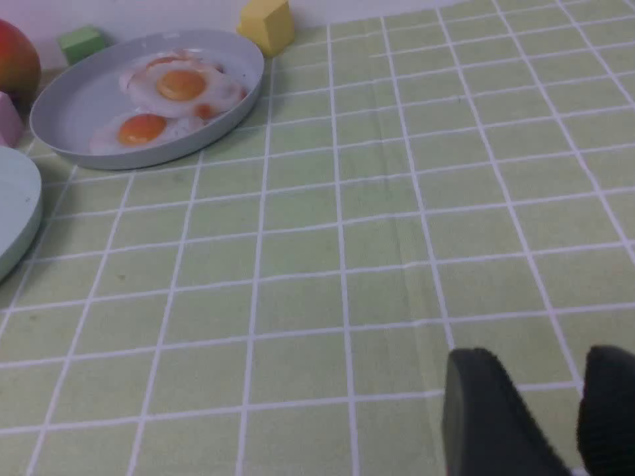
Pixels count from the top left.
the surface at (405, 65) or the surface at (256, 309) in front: The surface at (256, 309).
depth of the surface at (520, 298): 29.1cm.
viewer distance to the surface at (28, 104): 50.8cm.
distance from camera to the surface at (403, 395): 26.2cm.
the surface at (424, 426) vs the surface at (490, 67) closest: The surface at (424, 426).
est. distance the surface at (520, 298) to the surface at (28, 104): 43.1cm.
